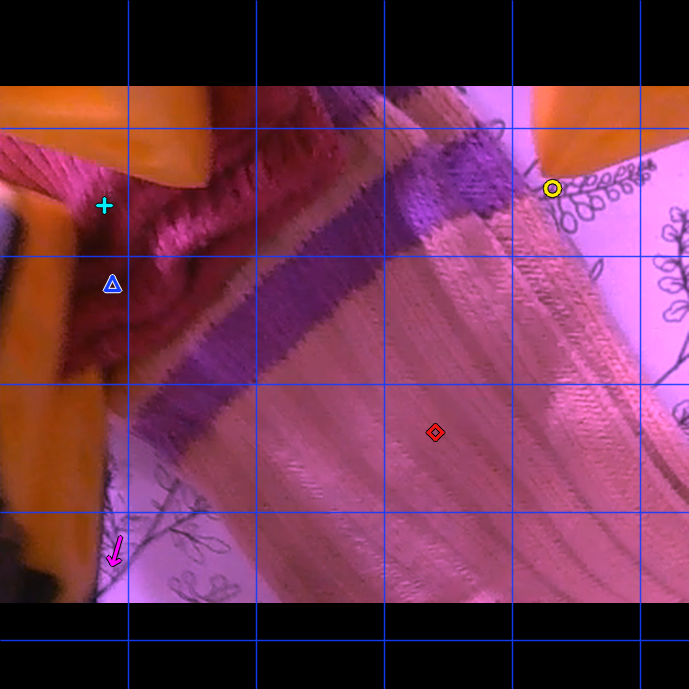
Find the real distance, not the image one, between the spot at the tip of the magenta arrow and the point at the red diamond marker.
3.2 inches
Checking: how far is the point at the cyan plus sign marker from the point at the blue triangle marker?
0.5 inches
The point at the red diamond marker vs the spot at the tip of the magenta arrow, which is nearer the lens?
The point at the red diamond marker
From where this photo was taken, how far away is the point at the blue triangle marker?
4.7 inches
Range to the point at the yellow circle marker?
4.6 inches
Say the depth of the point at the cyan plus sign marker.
4.5 inches
